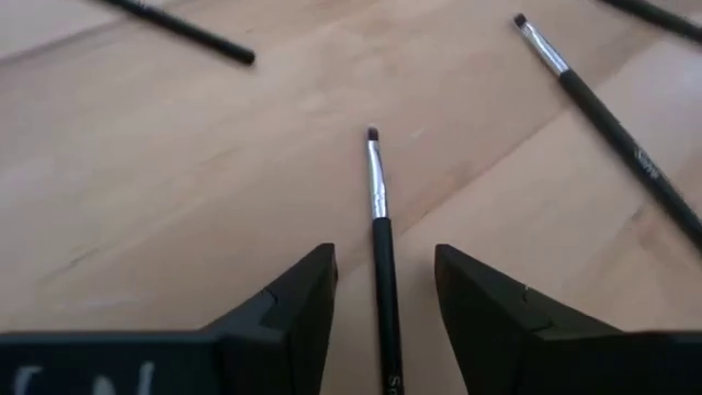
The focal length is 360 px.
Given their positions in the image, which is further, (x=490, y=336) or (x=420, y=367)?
(x=420, y=367)

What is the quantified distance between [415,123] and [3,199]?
12.5 centimetres

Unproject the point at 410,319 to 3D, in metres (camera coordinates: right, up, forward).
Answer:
(0.016, -0.033, 0.099)

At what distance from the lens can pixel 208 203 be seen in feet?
0.340

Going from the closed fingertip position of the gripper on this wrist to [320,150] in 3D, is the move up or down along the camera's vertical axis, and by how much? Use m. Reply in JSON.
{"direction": "up", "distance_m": 0.036}

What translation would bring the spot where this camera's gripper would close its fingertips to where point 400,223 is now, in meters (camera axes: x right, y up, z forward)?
(0.004, 0.012, 0.001)

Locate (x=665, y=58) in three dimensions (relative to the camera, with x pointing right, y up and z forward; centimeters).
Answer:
(13.8, 6.3, 15.6)

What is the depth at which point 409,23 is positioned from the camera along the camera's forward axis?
0.478 ft

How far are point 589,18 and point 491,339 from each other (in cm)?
16.5

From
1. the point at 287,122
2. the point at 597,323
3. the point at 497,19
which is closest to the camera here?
the point at 597,323

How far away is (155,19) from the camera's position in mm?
130

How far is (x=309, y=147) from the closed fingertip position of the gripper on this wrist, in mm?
45

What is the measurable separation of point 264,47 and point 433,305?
0.108m

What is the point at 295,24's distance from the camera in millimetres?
138

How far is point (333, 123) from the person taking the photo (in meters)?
0.122

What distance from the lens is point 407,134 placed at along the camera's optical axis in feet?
0.406

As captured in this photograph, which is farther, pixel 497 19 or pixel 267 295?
pixel 497 19

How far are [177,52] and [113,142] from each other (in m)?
0.040

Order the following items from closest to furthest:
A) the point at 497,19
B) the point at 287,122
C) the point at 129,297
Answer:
the point at 129,297 → the point at 287,122 → the point at 497,19

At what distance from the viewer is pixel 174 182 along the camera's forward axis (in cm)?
10.6

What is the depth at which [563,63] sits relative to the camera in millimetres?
144

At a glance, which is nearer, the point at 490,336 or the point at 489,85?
the point at 490,336

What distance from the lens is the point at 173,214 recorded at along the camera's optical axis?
0.330ft

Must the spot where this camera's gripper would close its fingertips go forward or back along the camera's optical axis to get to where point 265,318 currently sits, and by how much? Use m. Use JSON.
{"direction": "back", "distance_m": 0.047}

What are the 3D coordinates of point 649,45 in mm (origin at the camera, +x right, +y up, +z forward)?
(134, 70, 159)

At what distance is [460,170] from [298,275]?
0.067 m

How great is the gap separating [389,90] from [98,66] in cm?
10.1
